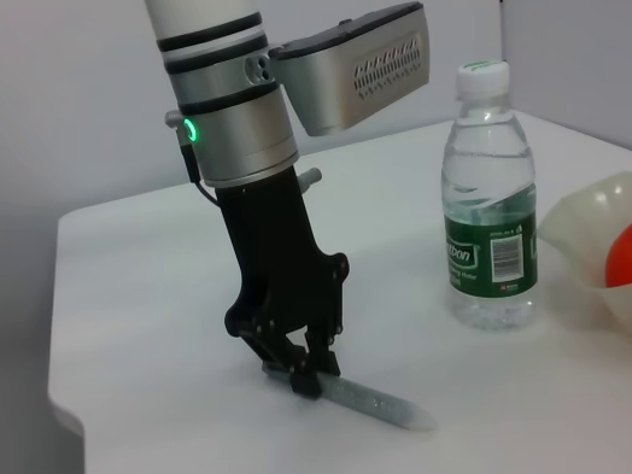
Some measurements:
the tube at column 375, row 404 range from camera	437 mm
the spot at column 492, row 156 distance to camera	457 mm
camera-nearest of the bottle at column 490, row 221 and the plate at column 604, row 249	the bottle
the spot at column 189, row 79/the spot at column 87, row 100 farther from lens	the spot at column 87, row 100
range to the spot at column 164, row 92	866 mm
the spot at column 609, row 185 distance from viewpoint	562 mm
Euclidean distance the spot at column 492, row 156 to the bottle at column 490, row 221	41 mm
